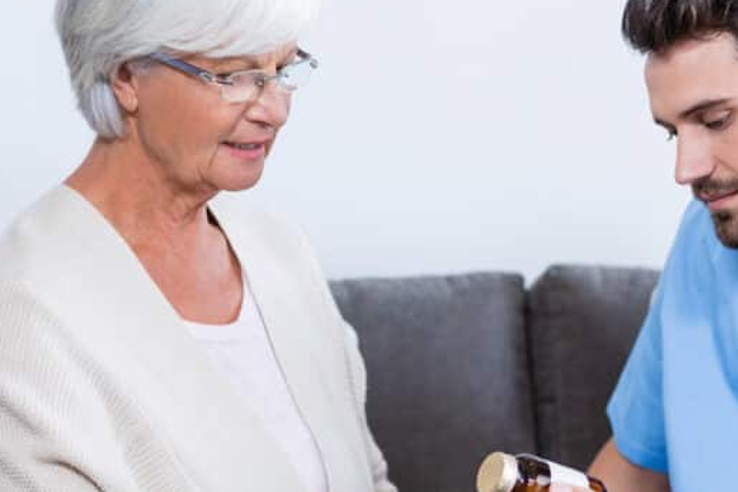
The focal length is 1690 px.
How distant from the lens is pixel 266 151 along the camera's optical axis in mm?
1797

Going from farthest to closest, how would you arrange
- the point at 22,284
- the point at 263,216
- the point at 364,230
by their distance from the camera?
the point at 364,230 → the point at 263,216 → the point at 22,284

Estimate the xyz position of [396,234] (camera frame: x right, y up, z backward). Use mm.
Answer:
(41, 17, -2524)

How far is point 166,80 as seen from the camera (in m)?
1.73

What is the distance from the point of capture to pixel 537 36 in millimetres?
2528

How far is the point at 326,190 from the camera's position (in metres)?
2.50

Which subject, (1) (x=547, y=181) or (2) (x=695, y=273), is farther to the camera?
(1) (x=547, y=181)

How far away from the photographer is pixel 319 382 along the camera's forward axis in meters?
1.86

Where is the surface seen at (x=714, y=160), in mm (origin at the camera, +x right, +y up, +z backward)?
(351, 88, -1702)

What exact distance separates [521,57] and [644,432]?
802 mm

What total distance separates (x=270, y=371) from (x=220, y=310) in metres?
0.09

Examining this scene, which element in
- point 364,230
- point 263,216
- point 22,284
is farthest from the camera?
point 364,230

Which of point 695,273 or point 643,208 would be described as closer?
point 695,273

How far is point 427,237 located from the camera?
253cm

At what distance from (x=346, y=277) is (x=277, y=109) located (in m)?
0.77

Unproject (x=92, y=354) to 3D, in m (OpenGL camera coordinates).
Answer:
(-0.26, -0.10, -1.64)

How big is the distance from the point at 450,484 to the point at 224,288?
527 mm

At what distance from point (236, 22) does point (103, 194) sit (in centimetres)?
24

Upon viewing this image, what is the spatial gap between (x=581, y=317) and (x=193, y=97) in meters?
0.78

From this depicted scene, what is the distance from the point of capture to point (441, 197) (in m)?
2.53

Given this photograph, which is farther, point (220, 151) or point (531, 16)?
point (531, 16)

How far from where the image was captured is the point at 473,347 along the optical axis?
2285 mm

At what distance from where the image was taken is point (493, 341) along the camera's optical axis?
230 centimetres
